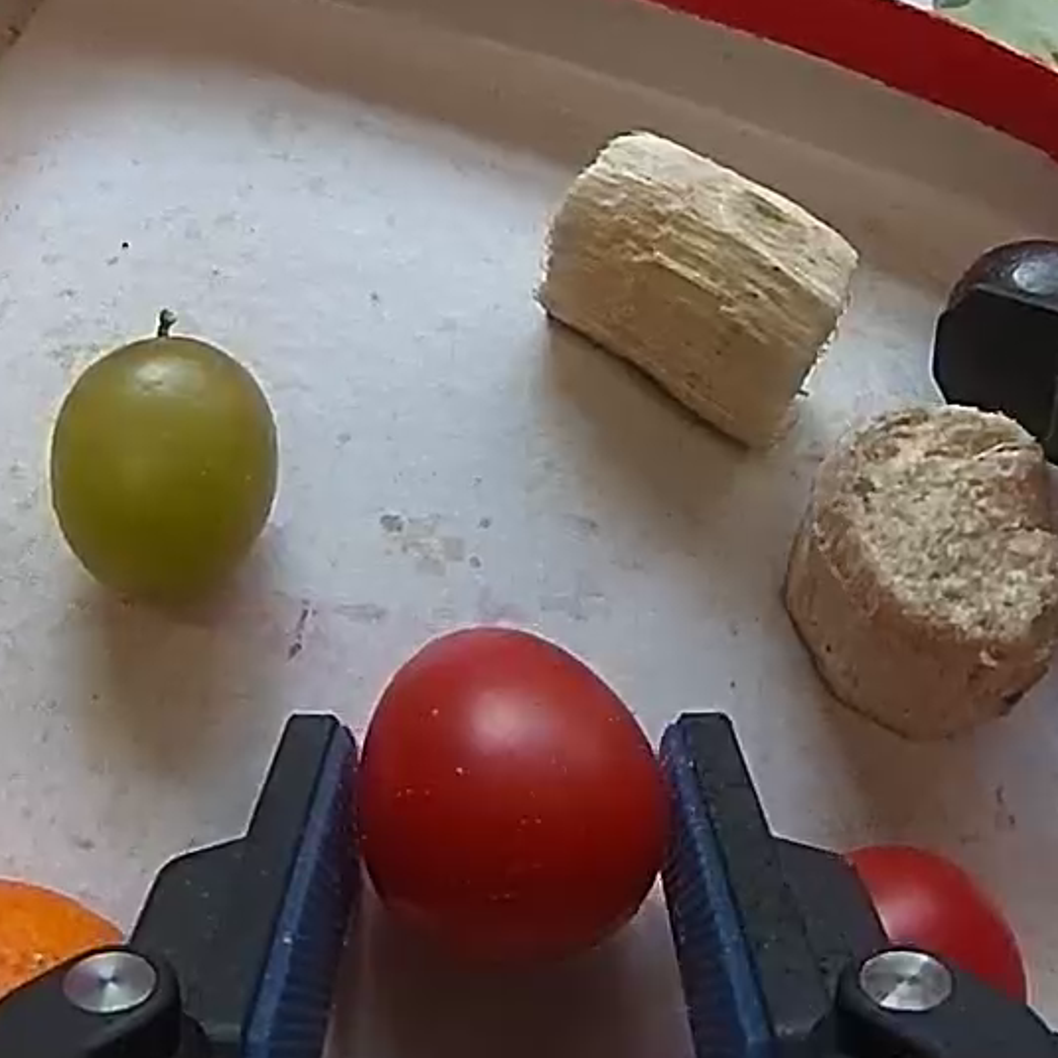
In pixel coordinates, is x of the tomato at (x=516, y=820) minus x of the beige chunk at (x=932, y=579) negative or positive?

negative

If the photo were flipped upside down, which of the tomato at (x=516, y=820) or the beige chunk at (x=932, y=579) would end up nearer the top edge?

the tomato

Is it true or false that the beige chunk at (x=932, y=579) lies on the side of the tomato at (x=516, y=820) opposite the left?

true

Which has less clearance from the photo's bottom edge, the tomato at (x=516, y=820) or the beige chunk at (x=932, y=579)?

the tomato

